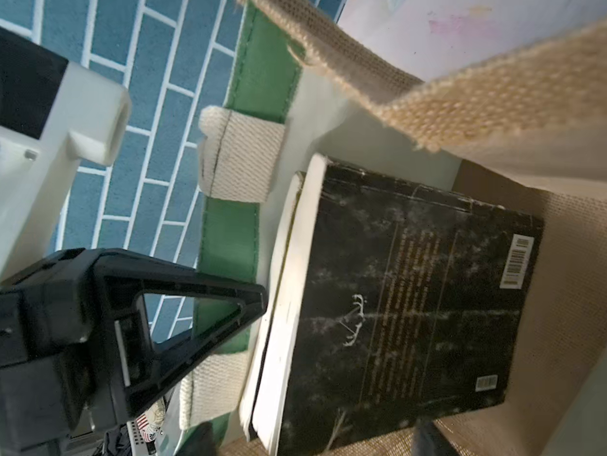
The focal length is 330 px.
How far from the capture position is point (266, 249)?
0.18 metres

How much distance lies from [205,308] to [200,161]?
0.218 ft

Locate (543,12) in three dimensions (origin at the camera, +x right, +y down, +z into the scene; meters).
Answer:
(0.193, -0.161, 0.272)

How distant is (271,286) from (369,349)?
61mm

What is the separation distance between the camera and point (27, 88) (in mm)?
121

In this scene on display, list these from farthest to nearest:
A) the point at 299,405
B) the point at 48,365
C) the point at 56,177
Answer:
the point at 299,405, the point at 56,177, the point at 48,365

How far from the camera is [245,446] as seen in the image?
18.9 cm

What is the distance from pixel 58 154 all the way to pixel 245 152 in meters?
0.07

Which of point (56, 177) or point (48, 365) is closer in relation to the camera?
point (48, 365)

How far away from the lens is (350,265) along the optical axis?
0.522 feet

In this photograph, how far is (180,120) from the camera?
1.444 feet

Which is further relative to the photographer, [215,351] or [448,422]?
[448,422]

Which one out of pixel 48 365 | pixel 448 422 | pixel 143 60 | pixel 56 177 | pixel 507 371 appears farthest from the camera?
pixel 143 60

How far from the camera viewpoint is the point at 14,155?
0.12 metres

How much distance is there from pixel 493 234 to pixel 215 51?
37.6 cm

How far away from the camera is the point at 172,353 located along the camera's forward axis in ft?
0.50

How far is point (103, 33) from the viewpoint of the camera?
0.35 m

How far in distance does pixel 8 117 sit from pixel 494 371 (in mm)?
304

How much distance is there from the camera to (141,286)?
136 mm

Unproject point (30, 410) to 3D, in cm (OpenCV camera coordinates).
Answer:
(-8.7, 5.4, 10.1)

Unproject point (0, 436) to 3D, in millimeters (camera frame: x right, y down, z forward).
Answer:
(-95, 61, 100)

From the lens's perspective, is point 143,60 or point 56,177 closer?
point 56,177

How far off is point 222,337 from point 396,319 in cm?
9.3
